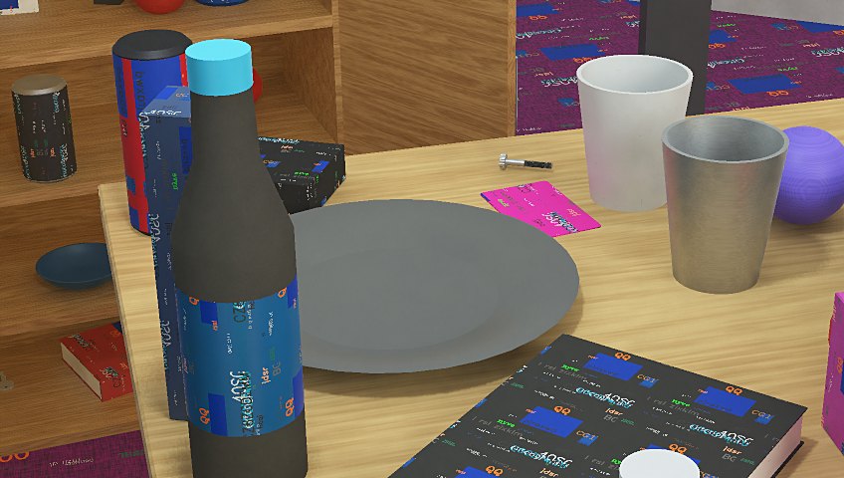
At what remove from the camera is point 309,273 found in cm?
102.6

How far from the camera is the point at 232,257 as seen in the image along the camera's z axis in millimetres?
745

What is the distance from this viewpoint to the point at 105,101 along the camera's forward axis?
219.5 centimetres

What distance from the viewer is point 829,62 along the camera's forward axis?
3.366 meters

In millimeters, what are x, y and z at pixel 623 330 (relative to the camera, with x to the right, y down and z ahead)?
(122, 55, 959)

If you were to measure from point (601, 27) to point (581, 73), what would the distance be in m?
2.543

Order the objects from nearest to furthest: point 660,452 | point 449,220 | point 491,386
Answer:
point 660,452, point 491,386, point 449,220

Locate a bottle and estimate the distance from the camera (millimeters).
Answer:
(236, 285), 751 millimeters

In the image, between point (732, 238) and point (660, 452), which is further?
point (732, 238)

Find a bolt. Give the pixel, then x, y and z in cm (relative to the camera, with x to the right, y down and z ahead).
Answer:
(521,162), at (7.3, -5.6, 117.4)

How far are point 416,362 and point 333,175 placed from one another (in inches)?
10.88

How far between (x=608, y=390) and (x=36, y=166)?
123.8 centimetres

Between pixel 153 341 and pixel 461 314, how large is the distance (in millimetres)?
187

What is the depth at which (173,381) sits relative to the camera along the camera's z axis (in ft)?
2.838

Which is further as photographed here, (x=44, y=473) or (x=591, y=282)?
(x=44, y=473)

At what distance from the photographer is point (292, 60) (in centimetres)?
220.8

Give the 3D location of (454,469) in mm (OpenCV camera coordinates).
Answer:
(16, 114, 789)

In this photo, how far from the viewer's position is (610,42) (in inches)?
138.12

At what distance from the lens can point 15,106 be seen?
1.918 m
